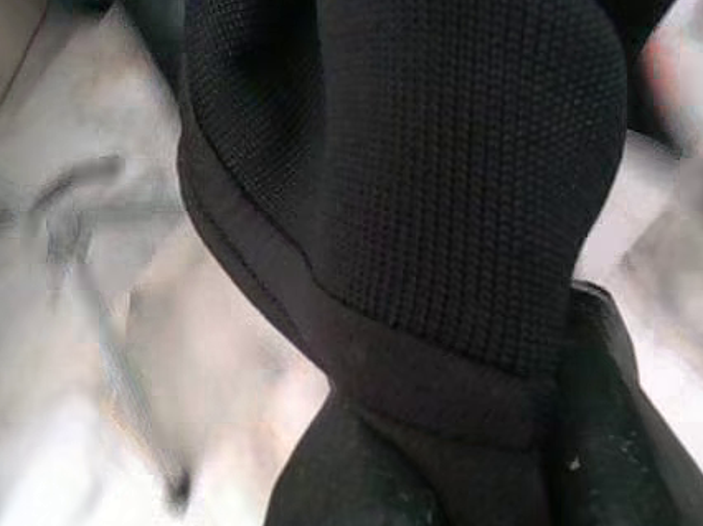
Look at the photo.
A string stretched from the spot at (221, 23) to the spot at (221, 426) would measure 80.7 centimeters.
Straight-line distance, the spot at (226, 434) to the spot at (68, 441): 23.7 centimeters.
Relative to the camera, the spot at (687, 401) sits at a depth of 68.1 centimeters.
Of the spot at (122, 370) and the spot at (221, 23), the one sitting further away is the spot at (122, 370).
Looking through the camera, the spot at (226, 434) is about 84.1 centimeters away.
